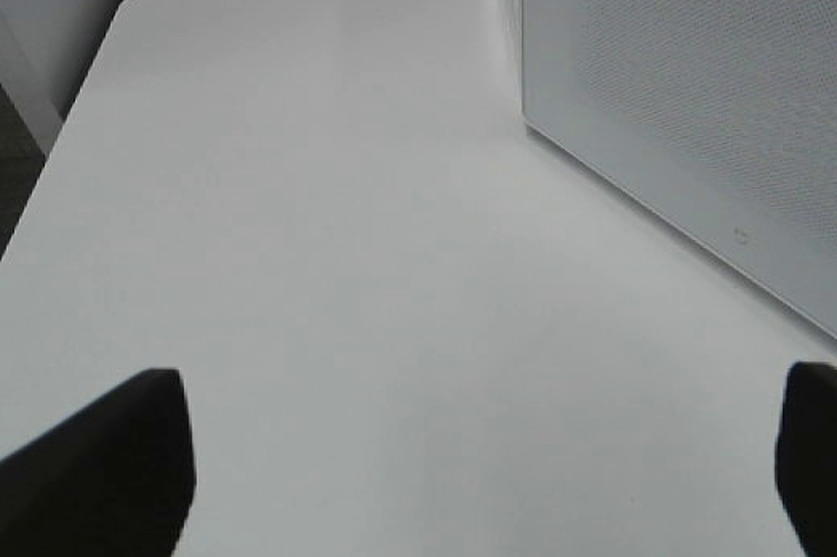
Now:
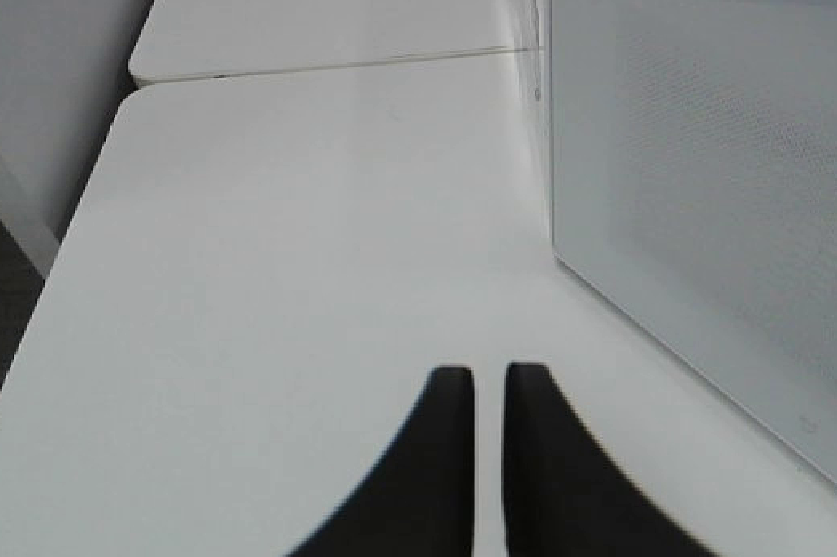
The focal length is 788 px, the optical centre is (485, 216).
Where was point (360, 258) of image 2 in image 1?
[346, 131]
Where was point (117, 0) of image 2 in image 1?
out of view
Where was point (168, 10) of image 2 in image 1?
out of view
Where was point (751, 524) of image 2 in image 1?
[690, 332]
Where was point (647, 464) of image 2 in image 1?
[601, 289]
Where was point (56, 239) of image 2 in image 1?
[60, 117]
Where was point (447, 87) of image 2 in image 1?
out of view
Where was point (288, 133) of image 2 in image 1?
[279, 30]
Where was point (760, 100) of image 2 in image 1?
out of view
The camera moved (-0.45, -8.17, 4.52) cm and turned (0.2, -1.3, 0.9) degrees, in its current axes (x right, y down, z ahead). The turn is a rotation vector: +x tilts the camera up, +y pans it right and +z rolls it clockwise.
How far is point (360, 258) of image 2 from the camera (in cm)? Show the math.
Same point in image 1: (346, 131)
Lens distortion: small
Without the rotation = (346, 131) rotated by (-0.2, 1.3, -0.9) degrees = (363, 136)
Disparity in y = 136 - 258 = -122 px
Pixels from centre = 136 - 216 = -80 px
Depth = (focal length × move down - pixels from centre × move ahead) / disparity = (788 × (-8.17) - (-80) × 4.52) / (-122) = (-6437.96 - (-361.6)) / (-122) = -6076.36 / (-122) = 49.8 cm
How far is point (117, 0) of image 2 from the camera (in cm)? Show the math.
Same point in image 1: out of view, so can't triangulate
Estimated depth ≈ 68.5 cm
